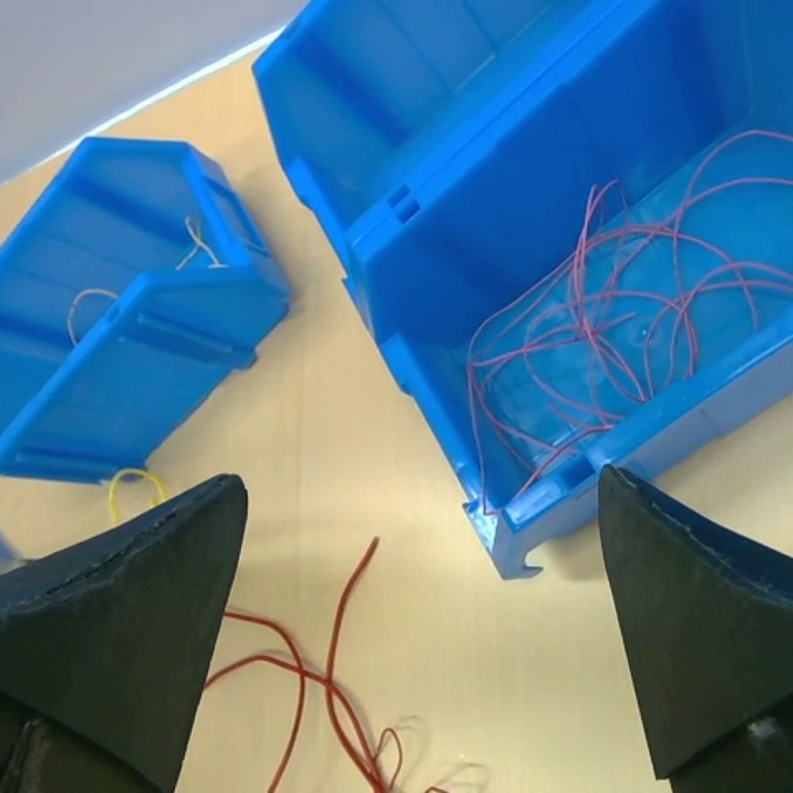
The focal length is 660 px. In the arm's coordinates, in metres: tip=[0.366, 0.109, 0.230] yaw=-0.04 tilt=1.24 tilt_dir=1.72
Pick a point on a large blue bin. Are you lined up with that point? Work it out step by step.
Large blue bin: at (456, 99)
Going straight down, the gripper lands at: (640, 549)
Offset right in the picture ~ -0.083 m
Offset up in the picture ~ 0.291 m
Picture right, in the arm's axes = (cos(yaw), sin(yaw)) = (cos(-0.04), sin(-0.04)) = (0.999, -0.040)
Picture up, in the arm's axes = (-sin(yaw), cos(yaw)) = (0.040, 0.999)
Move = offset right * picture right + offset up * picture up = -0.083 * (0.999, -0.040) + 0.291 * (0.040, 0.999) = (-0.071, 0.294) m
New position = tip + move = (0.366, 0.109) + (-0.071, 0.294) = (0.295, 0.403) m
Length of the move = sqrt((-0.071)**2 + 0.294**2) = 0.302 m
Lined up (within 0.02 m)? 0.302 >= 0.02, so no
